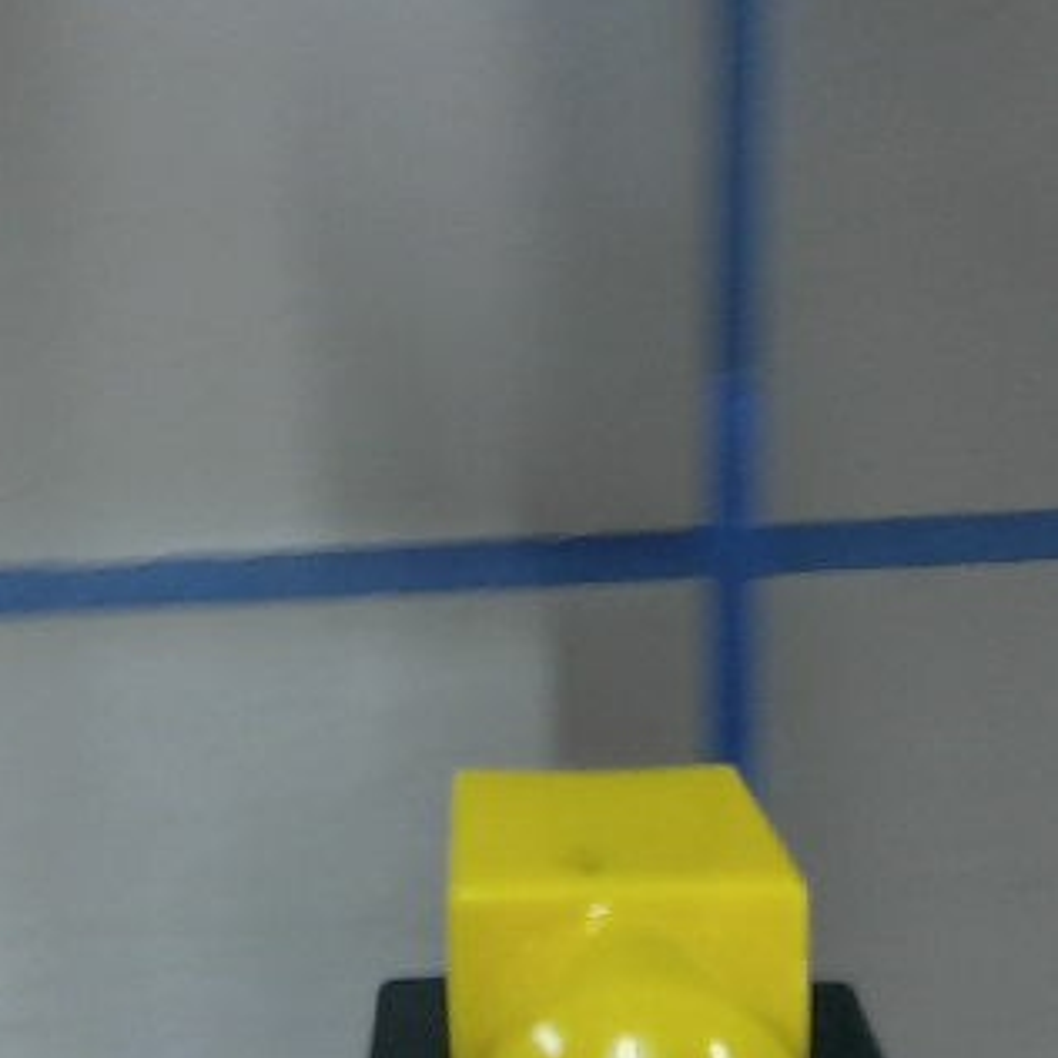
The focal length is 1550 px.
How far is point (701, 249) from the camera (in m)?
0.305
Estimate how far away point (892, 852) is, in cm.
31.3
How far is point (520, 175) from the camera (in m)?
0.303
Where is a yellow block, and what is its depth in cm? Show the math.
Location: (627, 912)
Edge pixels: (450, 1036), (808, 1036)
Apparent size = 808 - 450 = 358 px
Physical size ≈ 3.1 cm
Depth = focal length · physical size / apparent size = 1550 · 3.1 / 358 = 13.4 cm
